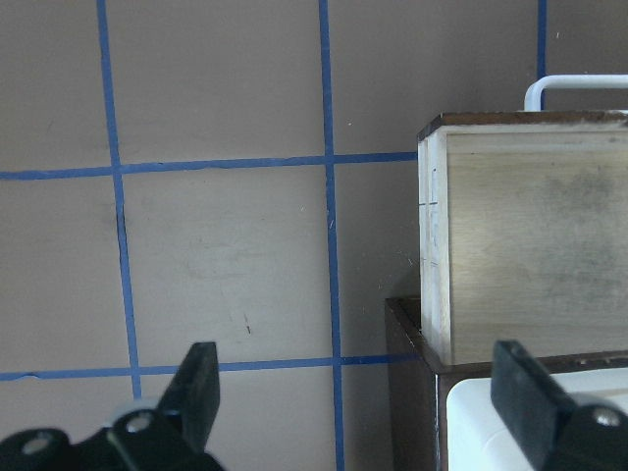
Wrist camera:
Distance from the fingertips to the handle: 314 millimeters.
